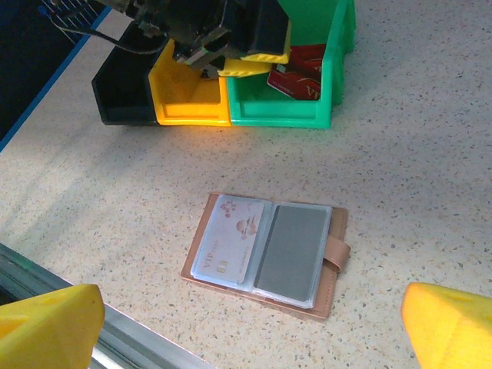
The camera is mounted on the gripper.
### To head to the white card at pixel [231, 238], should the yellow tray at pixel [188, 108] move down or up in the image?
down

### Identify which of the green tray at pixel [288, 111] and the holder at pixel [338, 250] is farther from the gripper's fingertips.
the green tray

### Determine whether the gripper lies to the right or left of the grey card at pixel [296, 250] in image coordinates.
left

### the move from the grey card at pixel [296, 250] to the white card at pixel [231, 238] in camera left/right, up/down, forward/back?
left: 6.3cm / up: 0.5cm / forward: 3.5cm

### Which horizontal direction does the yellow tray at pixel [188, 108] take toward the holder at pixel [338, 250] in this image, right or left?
right

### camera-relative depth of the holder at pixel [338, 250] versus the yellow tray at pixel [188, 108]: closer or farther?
closer

